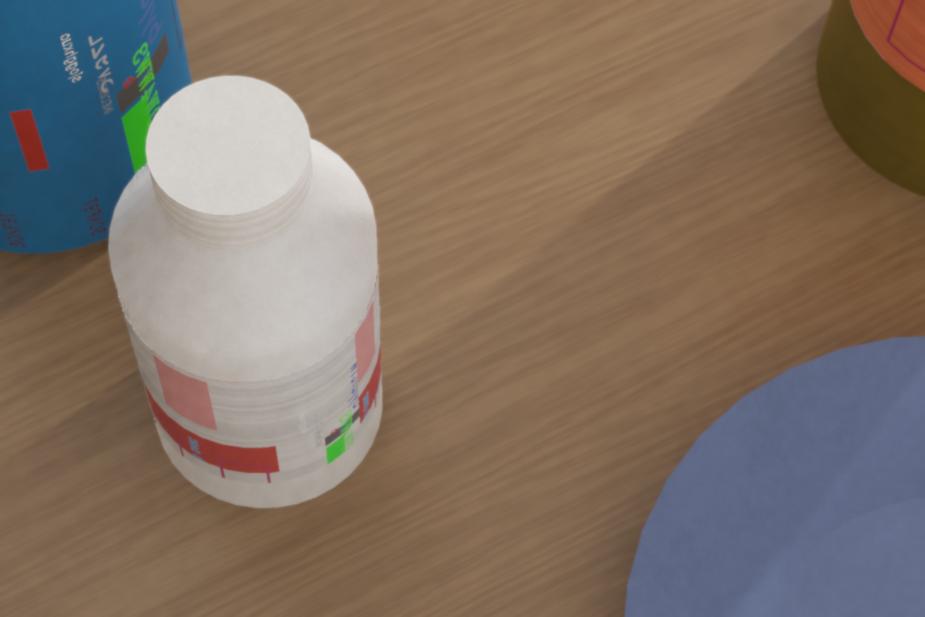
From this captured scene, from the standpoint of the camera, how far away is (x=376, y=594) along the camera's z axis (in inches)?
17.44

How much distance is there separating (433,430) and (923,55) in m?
0.141

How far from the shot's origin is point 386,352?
1.544 feet

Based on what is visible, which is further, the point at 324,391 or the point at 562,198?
the point at 562,198

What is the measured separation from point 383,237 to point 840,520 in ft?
0.422

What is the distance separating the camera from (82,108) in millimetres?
429

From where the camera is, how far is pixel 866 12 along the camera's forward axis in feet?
1.517

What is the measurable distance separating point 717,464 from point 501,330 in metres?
0.065

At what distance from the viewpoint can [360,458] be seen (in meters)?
0.456

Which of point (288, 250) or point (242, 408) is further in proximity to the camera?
point (242, 408)

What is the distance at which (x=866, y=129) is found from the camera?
1.601 feet

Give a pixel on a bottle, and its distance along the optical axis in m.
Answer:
[251,295], 0.375 m

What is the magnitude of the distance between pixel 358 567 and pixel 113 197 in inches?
4.10

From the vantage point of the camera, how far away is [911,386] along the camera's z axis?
45.2 cm

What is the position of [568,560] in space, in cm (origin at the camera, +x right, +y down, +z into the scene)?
(2.4, 5.7, 44.8)

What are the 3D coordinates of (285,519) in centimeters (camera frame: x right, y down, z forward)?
(-4.0, 4.8, 45.1)

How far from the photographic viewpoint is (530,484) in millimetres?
456

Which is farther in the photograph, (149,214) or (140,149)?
(140,149)
